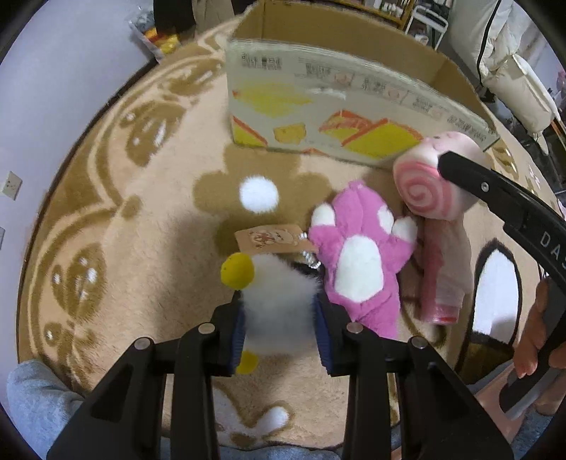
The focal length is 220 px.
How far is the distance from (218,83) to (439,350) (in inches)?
15.63

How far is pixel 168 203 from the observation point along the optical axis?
0.166 meters

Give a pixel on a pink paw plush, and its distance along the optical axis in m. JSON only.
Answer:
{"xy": [357, 255], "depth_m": 0.134}

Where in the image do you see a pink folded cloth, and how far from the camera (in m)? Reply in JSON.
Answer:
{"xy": [446, 276], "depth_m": 0.148}

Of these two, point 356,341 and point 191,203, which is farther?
point 191,203

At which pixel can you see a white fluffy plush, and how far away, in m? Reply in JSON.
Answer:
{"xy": [278, 301], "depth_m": 0.100}

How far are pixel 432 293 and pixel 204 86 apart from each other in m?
0.339

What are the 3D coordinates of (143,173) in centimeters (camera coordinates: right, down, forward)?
(-13.0, -5.5, 17.4)

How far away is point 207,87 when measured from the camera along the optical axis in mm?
222

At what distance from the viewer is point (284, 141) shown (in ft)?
0.597

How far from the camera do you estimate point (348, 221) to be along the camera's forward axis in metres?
0.141

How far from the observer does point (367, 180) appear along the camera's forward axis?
0.199 meters

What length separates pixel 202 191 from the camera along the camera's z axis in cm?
17.4

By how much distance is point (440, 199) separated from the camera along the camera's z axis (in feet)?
0.360

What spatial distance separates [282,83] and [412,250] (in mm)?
146

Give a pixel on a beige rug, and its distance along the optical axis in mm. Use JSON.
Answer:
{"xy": [117, 226], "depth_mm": 153}

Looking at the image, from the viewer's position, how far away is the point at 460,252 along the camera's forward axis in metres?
0.153

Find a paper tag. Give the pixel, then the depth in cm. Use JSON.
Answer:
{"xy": [271, 239], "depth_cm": 13.3}

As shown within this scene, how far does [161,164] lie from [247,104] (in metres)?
0.100

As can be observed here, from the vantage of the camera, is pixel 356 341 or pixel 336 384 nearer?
pixel 356 341

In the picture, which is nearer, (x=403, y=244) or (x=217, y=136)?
(x=403, y=244)

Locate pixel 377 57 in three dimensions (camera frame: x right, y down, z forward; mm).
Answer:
(121, -215, 184)
